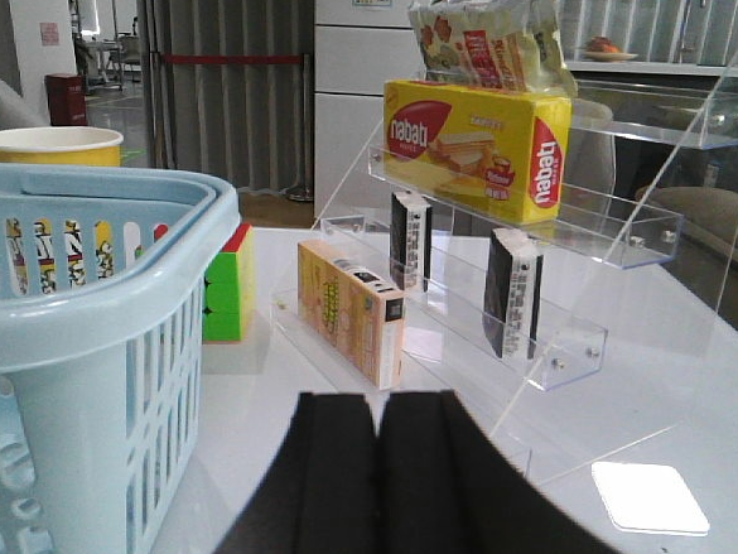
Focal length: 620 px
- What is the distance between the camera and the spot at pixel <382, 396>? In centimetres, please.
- roughly 49.6 cm
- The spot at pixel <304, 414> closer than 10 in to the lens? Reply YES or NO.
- YES
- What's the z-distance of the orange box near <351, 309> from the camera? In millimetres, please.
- roughly 519 mm
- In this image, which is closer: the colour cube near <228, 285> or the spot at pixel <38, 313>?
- the spot at pixel <38, 313>
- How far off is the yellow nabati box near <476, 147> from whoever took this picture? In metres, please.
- roughly 0.489 m
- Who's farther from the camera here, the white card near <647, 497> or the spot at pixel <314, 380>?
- the spot at pixel <314, 380>
